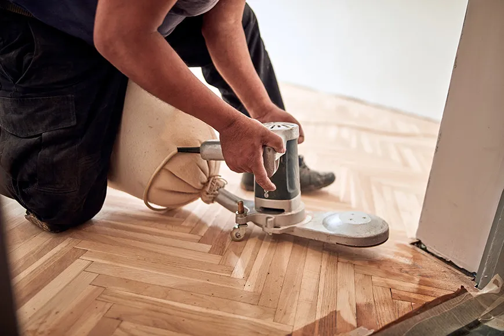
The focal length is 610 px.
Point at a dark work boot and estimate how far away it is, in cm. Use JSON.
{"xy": [305, 179], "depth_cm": 140.0}
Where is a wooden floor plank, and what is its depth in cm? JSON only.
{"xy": [184, 297], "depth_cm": 98.1}
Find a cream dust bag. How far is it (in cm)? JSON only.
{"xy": [159, 154], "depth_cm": 113.9}
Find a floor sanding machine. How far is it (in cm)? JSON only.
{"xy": [290, 201], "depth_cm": 112.0}
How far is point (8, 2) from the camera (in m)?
1.041
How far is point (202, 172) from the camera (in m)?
1.182
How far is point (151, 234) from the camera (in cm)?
116.2
